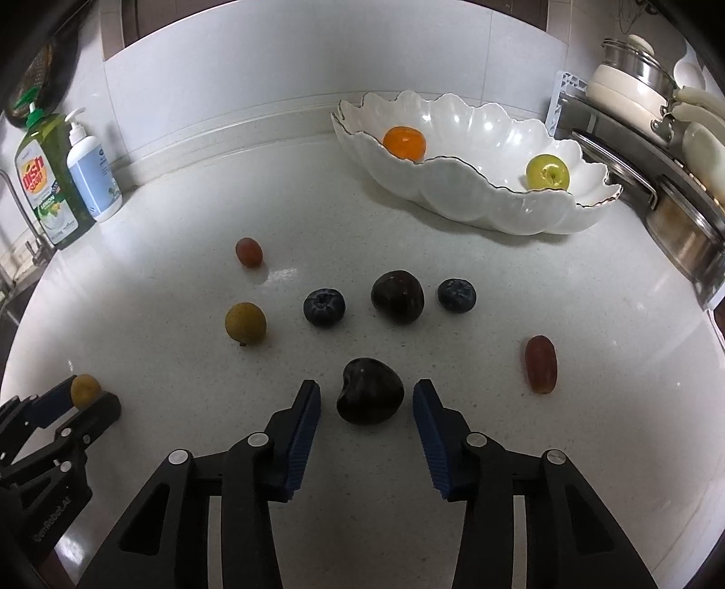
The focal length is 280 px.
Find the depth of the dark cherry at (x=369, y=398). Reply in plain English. The photo places the dark cherry at (x=369, y=398) at a depth of 0.106 meters.
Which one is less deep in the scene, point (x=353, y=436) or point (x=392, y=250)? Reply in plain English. For point (x=353, y=436) versus point (x=392, y=250), closer to the camera is point (x=353, y=436).
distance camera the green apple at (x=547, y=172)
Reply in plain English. The green apple at (x=547, y=172) has a depth from the camera of 0.203 meters.
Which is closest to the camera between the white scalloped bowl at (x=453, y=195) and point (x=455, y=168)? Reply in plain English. Out of the white scalloped bowl at (x=453, y=195) and point (x=455, y=168), closest to the camera is point (x=455, y=168).
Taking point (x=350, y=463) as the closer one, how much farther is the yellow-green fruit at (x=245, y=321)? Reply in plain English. Behind point (x=350, y=463), at a greater camera distance, sits the yellow-green fruit at (x=245, y=321), by 0.023 meters.
